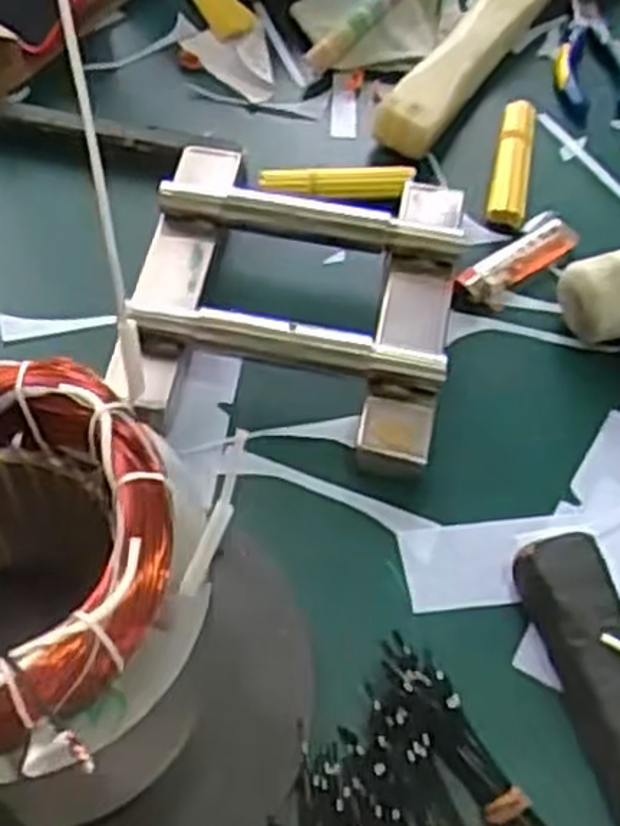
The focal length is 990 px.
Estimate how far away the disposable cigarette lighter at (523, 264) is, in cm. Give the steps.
Edge pixels: (457, 304), (576, 232)
Real size ≈ 8.4 cm
Apparent size = √((576 - 457)² + (304 - 232)²) = 139 px
Depth = focal length · real size / apparent size = 990 · 8.4 / 139 = 59.8 cm
